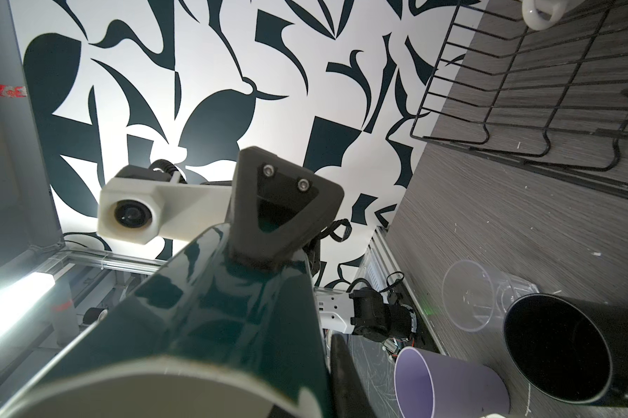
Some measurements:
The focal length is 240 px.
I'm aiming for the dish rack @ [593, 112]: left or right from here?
right
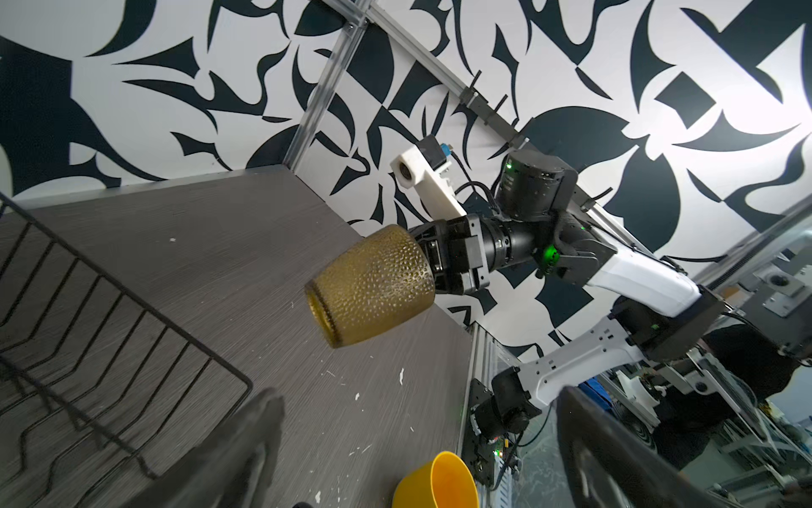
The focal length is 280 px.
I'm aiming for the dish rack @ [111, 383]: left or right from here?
left
